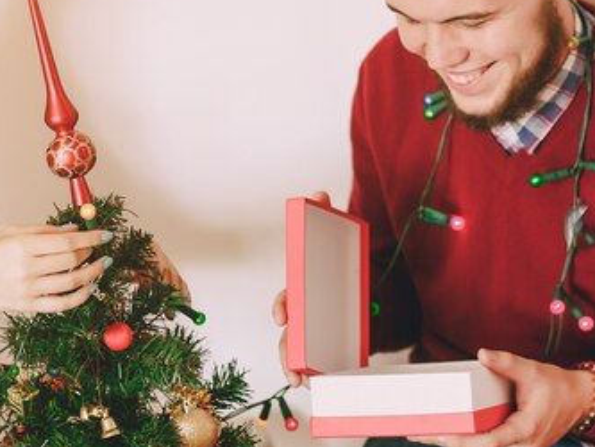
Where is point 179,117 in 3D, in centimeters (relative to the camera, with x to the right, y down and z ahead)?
(-16, -15, 161)

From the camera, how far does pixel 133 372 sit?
3.69 ft

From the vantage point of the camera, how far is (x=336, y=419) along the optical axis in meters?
1.13

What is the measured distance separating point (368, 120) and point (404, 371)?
429 millimetres

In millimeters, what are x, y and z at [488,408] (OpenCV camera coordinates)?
(179, 174, 1137)

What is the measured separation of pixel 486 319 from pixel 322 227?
0.34m

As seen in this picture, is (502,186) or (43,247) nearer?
(43,247)

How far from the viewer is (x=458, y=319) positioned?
58.3 inches

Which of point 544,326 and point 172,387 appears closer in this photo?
point 172,387

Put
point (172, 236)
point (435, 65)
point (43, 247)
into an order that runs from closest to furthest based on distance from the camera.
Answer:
point (43, 247) < point (435, 65) < point (172, 236)

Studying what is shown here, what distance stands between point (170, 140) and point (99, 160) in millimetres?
103

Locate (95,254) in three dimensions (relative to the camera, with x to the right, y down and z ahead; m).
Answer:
(-0.19, 0.03, 1.13)

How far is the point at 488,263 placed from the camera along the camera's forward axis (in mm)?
1419

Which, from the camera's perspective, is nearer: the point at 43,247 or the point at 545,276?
the point at 43,247

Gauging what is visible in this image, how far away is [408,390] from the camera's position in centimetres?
112

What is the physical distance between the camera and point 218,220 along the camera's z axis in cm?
168

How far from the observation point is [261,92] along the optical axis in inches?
63.3

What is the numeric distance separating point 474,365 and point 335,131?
0.56 m

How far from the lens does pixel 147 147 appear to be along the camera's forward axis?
162 centimetres

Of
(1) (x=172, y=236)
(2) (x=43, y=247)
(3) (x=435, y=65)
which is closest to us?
(2) (x=43, y=247)

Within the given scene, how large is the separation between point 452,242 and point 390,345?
0.20 m

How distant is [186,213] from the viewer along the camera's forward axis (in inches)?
65.5

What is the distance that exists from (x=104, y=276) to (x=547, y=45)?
21.2 inches
